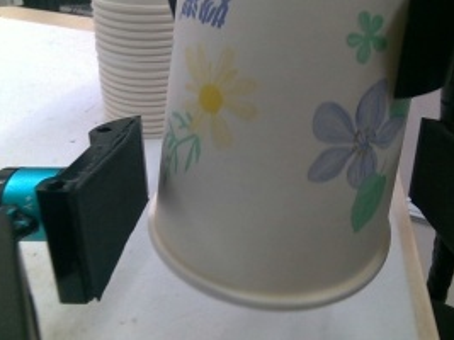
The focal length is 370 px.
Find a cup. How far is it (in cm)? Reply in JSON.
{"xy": [278, 102], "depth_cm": 6.3}
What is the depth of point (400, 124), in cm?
7.1
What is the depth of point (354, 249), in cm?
8.9
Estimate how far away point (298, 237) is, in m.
0.083
